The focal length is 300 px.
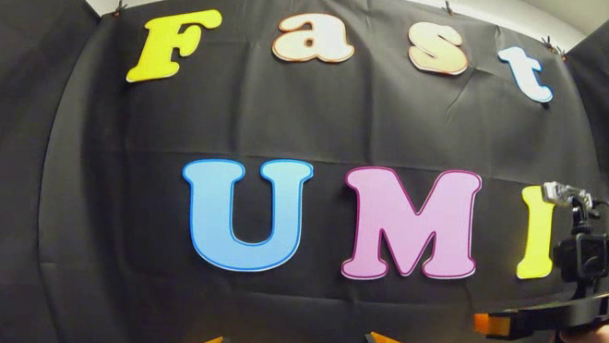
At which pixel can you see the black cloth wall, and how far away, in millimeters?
(350, 120), 897 millimeters

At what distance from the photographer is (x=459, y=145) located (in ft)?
2.920

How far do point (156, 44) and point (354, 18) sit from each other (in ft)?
2.533

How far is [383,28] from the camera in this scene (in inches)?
39.97

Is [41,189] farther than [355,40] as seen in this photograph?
No

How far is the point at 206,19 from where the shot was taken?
3.267 ft

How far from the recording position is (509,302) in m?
0.767

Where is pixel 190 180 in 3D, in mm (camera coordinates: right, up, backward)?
(-341, -25, -840)

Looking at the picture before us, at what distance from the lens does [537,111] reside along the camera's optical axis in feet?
3.070

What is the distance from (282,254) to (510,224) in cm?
78.7

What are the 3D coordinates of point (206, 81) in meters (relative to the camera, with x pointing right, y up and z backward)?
(-0.324, 0.351, -0.918)

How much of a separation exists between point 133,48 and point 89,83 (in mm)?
233

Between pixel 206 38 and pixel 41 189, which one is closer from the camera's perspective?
pixel 41 189

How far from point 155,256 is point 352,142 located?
2.384ft

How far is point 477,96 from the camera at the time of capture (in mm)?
942

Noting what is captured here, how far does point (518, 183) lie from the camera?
86.6cm

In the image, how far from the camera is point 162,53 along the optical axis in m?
0.946
